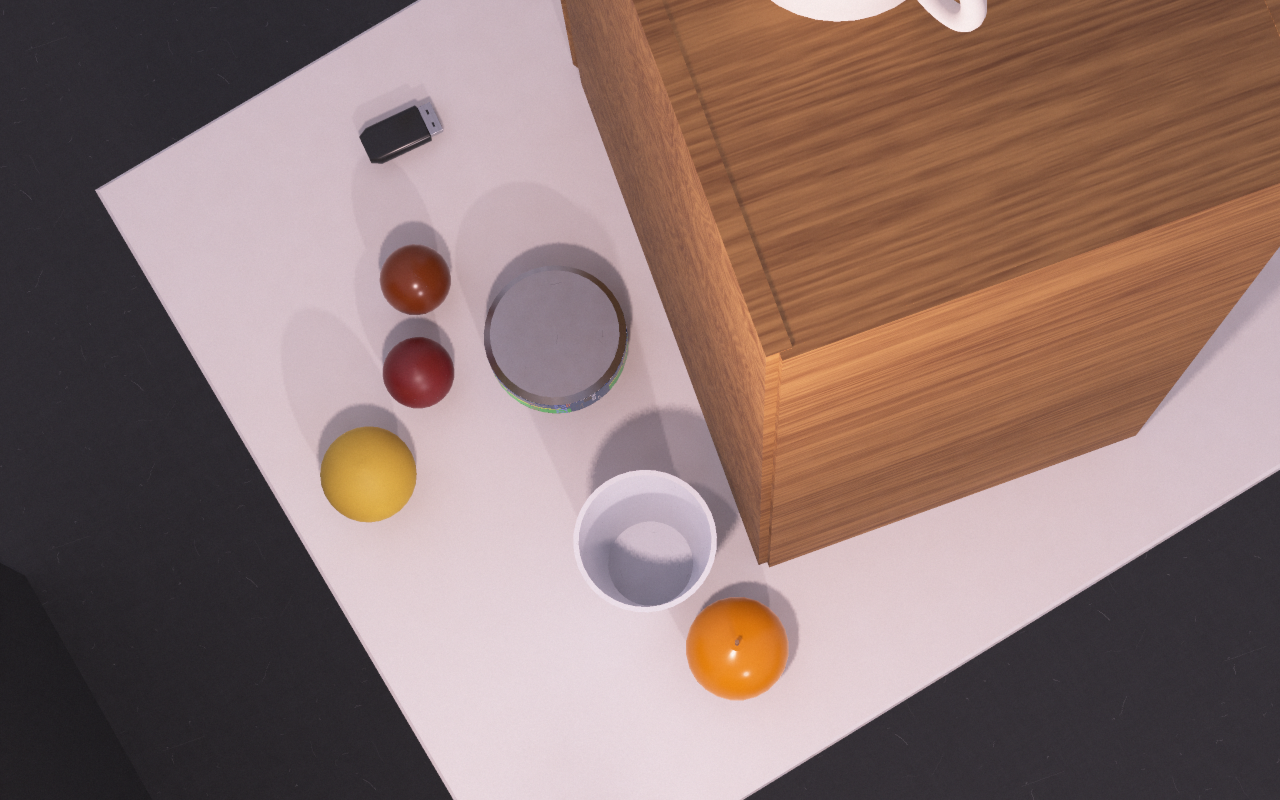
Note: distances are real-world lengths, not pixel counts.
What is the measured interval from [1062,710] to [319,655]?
651mm

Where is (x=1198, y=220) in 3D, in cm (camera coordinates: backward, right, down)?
(-113.7, 22.0, -7.1)

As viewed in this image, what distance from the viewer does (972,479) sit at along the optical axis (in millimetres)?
1656

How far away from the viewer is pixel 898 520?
171.9 centimetres

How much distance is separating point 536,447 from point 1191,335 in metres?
0.464

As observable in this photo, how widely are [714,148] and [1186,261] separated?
221mm

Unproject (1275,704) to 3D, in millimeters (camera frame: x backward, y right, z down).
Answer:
(-2506, 551, 264)

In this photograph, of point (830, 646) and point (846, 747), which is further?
point (846, 747)

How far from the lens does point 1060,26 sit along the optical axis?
3.727 feet

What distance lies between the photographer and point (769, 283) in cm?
112.1

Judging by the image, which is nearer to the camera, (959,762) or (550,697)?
(550,697)

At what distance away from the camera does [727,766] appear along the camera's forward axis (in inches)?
66.83

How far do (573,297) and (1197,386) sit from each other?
1.237ft

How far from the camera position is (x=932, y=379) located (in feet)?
4.192

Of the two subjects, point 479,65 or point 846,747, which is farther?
point 846,747

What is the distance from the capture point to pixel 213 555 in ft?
8.411

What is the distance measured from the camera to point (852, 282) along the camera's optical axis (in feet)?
3.674
